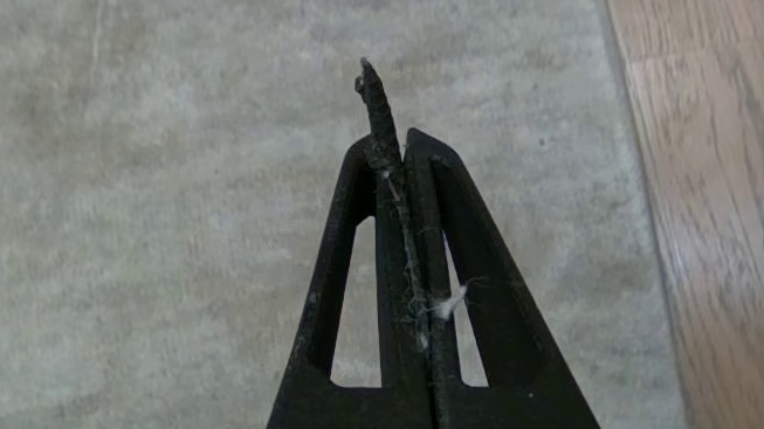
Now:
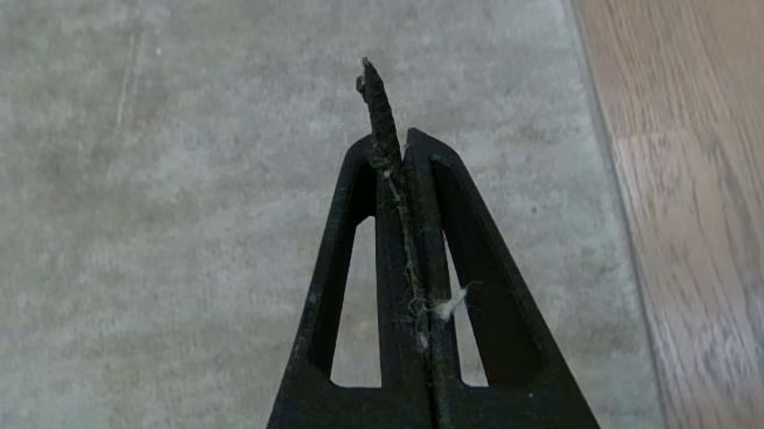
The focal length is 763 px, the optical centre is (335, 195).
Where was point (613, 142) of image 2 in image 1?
[627, 66]
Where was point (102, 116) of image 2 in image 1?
[77, 52]
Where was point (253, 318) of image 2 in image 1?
[247, 264]
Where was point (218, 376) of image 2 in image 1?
[213, 325]
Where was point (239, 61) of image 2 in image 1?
out of view
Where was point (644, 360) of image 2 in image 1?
[656, 298]
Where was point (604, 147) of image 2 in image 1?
[617, 72]
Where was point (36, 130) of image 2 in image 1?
[7, 69]
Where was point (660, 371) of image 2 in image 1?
[672, 307]
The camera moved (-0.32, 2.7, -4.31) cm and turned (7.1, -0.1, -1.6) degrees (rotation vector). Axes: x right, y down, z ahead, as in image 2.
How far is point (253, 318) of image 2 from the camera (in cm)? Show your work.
Match in image 1: (247, 264)
Lens distortion: small
With the camera's turn undone = (247, 264) rotated by (-7.1, 0.1, 1.6) degrees = (243, 358)
Shift in y = 358 - 318 = 40 px
Pixels from centre = 358 - 195 = 163 px
Depth = (focal length * move down - pixels from centre * move ahead) / shift = (763 * 2.7 - 163 * (-4.31)) / 40 = (2060.1 - (-702.53)) / 40 = 2762.63 / 40 = 69.1 cm
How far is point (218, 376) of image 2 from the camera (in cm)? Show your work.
Match in image 1: (213, 325)
Lens distortion: small
With the camera's turn undone = (213, 325) rotated by (-7.1, 0.1, 1.6) degrees = (206, 421)
Shift in y = 421 - 376 = 45 px
Pixels from centre = 421 - 195 = 226 px
Depth = (focal length * move down - pixels from centre * move ahead) / shift = (763 * 2.7 - 226 * (-4.31)) / 45 = (2060.1 - (-974.06)) / 45 = 3034.16 / 45 = 67.4 cm
